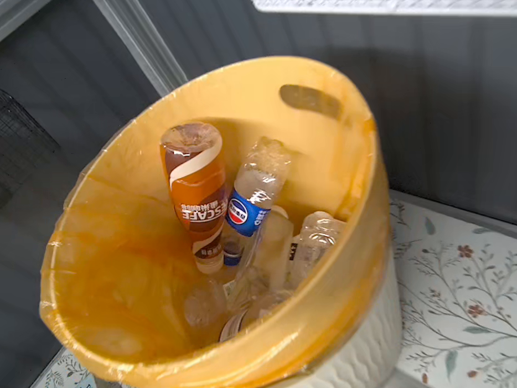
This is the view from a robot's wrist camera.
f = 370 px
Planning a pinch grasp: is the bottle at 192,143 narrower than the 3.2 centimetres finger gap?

No.

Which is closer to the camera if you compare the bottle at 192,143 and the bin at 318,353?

The bin.

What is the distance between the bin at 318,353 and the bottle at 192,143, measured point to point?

21.5 centimetres.

